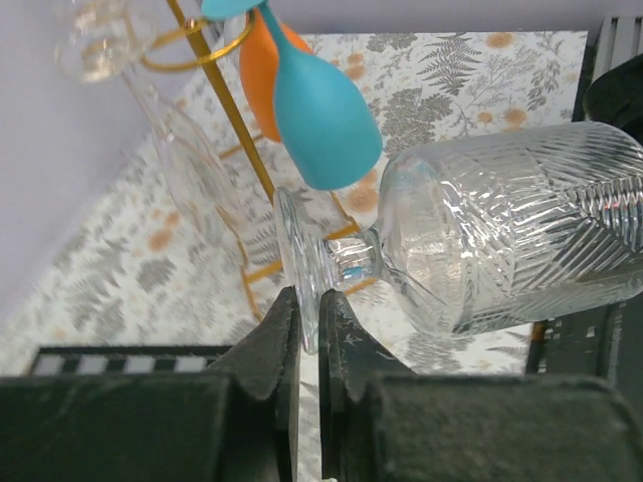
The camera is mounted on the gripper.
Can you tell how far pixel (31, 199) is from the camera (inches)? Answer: 26.5 inches.
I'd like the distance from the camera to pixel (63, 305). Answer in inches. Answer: 25.2 inches.
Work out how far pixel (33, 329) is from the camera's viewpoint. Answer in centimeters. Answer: 63.1 centimeters.
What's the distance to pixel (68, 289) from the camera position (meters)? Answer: 0.656 meters.
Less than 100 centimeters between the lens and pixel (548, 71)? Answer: Yes.
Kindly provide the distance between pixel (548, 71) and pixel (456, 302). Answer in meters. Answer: 0.641 meters.
